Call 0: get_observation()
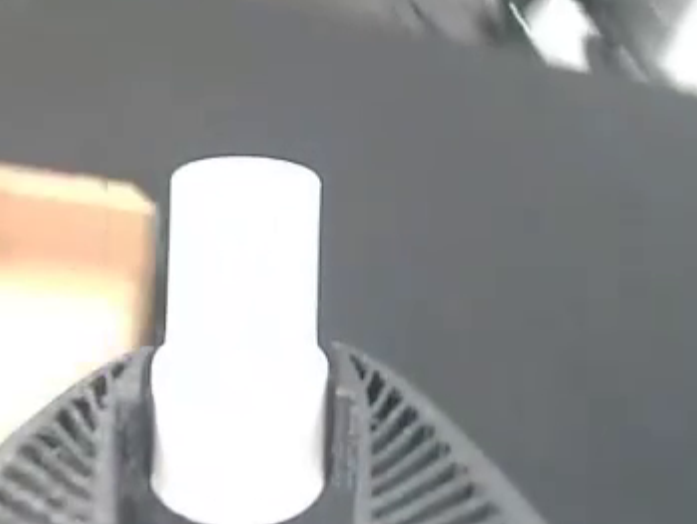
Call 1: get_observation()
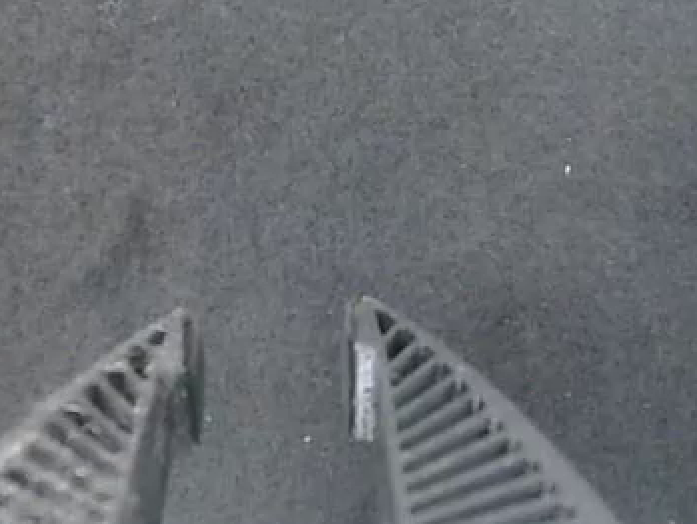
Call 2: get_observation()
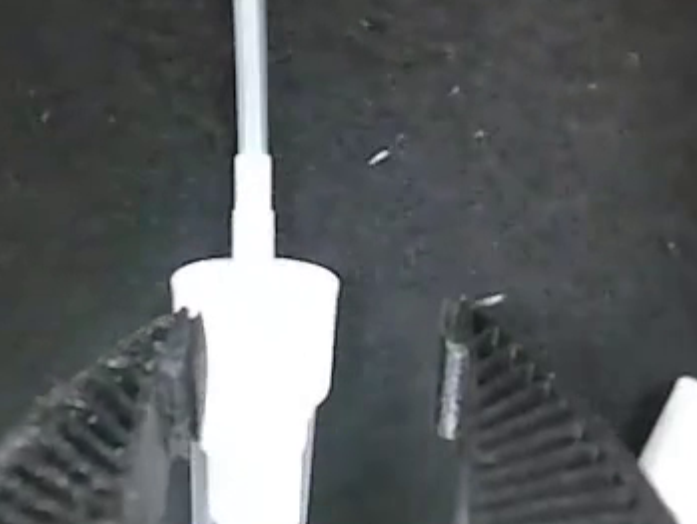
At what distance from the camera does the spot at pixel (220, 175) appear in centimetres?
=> 15.0 cm.
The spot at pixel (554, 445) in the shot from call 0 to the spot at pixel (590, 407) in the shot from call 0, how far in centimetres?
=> 2.5 cm.
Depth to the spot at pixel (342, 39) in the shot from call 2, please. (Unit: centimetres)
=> 14.6 cm.
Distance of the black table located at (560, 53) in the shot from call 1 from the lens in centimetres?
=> 19.4 cm.
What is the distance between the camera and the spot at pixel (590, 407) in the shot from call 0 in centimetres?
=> 39.1 cm.
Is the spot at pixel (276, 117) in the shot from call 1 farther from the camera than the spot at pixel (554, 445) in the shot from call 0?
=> Nope.
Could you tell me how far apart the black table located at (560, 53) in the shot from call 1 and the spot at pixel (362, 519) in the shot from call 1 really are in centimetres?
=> 10.4 cm.
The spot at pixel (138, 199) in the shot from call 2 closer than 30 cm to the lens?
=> Yep.
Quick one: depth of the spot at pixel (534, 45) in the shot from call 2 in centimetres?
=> 15.0 cm.
